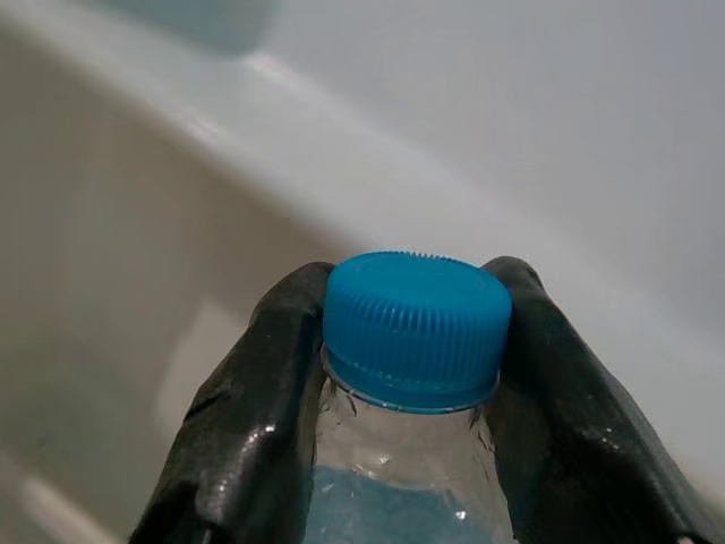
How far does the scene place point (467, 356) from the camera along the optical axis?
0.07 metres

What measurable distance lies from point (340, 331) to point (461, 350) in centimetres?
1.8

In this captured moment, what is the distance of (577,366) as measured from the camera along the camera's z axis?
2.53 inches

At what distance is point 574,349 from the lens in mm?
67

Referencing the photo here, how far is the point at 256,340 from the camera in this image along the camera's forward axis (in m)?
0.07

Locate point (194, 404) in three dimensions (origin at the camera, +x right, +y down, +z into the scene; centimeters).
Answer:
(-2.3, 1.9, 6.4)

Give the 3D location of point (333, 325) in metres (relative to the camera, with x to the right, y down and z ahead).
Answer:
(-0.004, 0.009, 0.071)

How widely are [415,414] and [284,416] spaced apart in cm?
2.0

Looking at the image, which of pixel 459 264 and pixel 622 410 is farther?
pixel 459 264

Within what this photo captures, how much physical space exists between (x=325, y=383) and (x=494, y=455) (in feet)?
0.10

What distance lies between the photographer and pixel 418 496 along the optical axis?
0.269ft

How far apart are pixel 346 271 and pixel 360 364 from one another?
0.02 m

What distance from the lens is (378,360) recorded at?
0.07m

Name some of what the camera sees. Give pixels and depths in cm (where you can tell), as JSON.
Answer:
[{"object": "bottle", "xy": [412, 453]}, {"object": "blue cap", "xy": [417, 323], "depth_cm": 6.5}]

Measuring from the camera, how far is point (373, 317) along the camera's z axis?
0.218ft

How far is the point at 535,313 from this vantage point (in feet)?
0.24
